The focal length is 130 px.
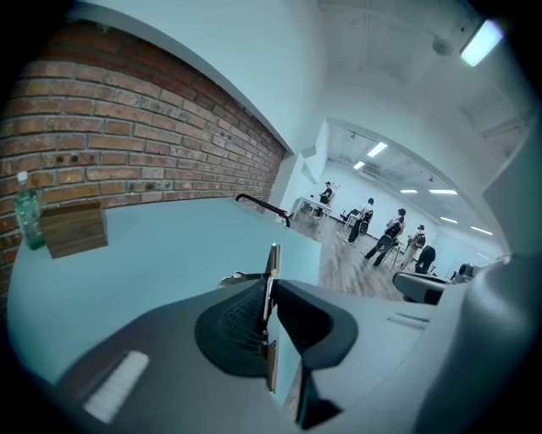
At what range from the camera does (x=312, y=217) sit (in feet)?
16.909

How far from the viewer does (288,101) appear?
88.1 centimetres

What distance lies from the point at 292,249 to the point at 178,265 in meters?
0.475

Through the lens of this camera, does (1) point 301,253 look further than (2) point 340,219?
No

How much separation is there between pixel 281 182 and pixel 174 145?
1.435 m

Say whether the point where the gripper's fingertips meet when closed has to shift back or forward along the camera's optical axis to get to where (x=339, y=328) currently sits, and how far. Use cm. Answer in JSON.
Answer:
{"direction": "back", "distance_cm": 6.5}

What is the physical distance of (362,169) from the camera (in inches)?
188.71

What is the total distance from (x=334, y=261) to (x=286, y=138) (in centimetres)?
224.0

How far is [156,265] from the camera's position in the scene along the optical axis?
257 millimetres

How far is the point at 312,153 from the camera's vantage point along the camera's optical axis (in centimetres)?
177.1

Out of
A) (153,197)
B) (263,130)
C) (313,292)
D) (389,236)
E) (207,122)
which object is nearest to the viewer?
(313,292)

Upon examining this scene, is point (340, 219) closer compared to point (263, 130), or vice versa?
point (263, 130)

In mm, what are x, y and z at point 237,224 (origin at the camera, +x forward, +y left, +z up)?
(652, 172, -38)

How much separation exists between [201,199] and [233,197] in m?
0.346

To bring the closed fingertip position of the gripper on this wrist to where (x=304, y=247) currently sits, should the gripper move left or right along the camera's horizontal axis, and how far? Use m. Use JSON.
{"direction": "right", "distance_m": 0.177}

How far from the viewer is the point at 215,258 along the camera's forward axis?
1.247 ft

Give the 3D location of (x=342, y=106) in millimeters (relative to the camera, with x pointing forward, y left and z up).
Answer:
(1341, -1031, 1585)

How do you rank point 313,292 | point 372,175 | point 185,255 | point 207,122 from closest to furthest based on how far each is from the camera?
point 313,292 < point 185,255 < point 207,122 < point 372,175

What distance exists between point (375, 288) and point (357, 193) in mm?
4556

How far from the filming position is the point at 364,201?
4.978 meters

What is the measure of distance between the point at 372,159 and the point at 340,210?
2566 mm

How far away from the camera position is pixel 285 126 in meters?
1.068

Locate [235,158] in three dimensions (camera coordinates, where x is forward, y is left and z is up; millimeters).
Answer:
(910, 266, 451)

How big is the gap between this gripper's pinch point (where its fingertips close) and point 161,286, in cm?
29.9

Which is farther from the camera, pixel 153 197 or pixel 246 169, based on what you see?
pixel 246 169

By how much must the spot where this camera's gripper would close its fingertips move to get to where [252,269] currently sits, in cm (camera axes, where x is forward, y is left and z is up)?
(28.5, 6.6, -11.7)

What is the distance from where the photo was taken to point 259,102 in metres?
0.637
